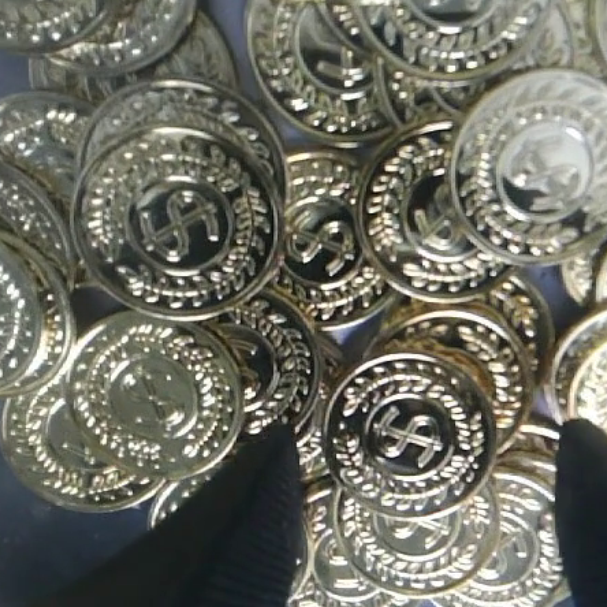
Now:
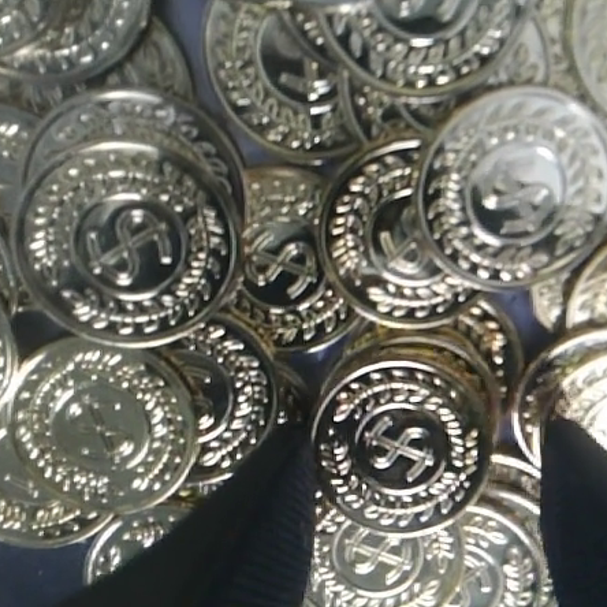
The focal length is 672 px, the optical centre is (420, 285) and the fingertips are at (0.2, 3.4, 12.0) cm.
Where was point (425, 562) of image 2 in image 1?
[463, 527]
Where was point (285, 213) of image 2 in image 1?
[323, 194]
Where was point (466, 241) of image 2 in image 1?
[498, 217]
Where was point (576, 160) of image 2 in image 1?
[602, 139]
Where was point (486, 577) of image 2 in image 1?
[521, 542]
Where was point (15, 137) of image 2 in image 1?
[72, 124]
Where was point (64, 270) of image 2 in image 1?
[119, 247]
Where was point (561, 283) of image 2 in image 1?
[590, 258]
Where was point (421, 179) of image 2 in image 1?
[453, 159]
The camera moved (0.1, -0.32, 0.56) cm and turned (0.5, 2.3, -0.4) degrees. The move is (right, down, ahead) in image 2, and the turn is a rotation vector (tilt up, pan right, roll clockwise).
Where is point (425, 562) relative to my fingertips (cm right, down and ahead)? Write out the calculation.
In image 1: (463, 527)
Lens distortion: small
With the camera's turn undone = (463, 527) rotated by (-0.5, -2.3, 0.4) degrees = (434, 533)
Parallax in y = 533 - 562 = -29 px
Pixels from centre = 533 - 285 = 248 px
Depth = (focal length * move down - pixels from centre * move ahead) / parallax = (672 * (-0.32) - 248 * 0.56) / (-29) = (-215.04 - 138.88) / (-29) = -353.92 / (-29) = 12.2 cm
Right of the camera = (x - centre x) * depth / focal length = (425 - 420) * 12.2 / 672 = 0.1 cm
Down from the camera = (y - centre y) * depth / focal length = (562 - 285) * 12.2 / 672 = 5.0 cm
Offset = (right, down, depth) - fingertips = (0.1, 5.0, 12.2) - (0.2, 3.4, 12.0) = (-0.1, 1.6, 0.2) cm
Would the fingertips close on that exact spot? maybe
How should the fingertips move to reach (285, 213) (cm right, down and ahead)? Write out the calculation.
In image 1: (323, 194)
Lens distortion: small
With the camera's turn undone = (323, 194) rotated by (-0.5, -2.3, 0.4) degrees = (296, 199)
Parallax in y = 199 - 213 = -14 px
Pixels from centre = 199 - 285 = -86 px
Depth = (focal length * move down - pixels from centre * move ahead) / parallax = (672 * (-0.32) - (-86) * 0.56) / (-14) = (-215.04 - (-48.16)) / (-14) = -166.88 / (-14) = 11.9 cm
Right of the camera = (x - centre x) * depth / focal length = (285 - 420) * 11.9 / 672 = -2.4 cm
Down from the camera = (y - centre y) * depth / focal length = (213 - 285) * 11.9 / 672 = -1.3 cm
Offset = (right, down, depth) - fingertips = (-2.4, -1.3, 11.9) - (0.2, 3.4, 12.0) = (-2.6, -4.7, -0.1) cm
Would the fingertips close on that exact spot? no
